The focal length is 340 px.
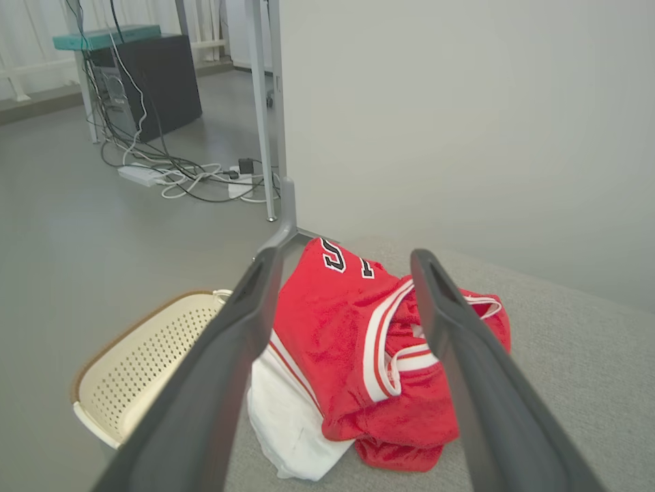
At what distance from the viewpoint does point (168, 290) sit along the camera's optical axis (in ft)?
2.904

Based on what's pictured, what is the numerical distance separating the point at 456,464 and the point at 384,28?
0.682m

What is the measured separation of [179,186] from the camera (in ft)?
4.197

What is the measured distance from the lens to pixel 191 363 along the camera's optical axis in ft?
0.228

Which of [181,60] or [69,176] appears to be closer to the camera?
[69,176]

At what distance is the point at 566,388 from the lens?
0.303m

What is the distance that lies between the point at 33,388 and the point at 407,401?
78.0 centimetres

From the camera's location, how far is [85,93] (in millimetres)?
1302

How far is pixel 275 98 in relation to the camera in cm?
81.8

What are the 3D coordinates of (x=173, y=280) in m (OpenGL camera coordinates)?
(-0.406, -0.091, -0.919)

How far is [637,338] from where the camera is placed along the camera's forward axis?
0.351 metres

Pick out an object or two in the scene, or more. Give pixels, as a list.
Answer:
- cream basket (143, 362)

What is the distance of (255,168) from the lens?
1383mm

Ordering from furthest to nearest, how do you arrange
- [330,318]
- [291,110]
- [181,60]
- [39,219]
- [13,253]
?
[181,60]
[39,219]
[13,253]
[291,110]
[330,318]

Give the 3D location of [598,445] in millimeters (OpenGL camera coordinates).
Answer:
(227, -169, -261)

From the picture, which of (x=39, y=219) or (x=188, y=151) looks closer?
(x=39, y=219)

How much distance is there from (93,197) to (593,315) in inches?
56.44

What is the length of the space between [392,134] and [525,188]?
0.966ft
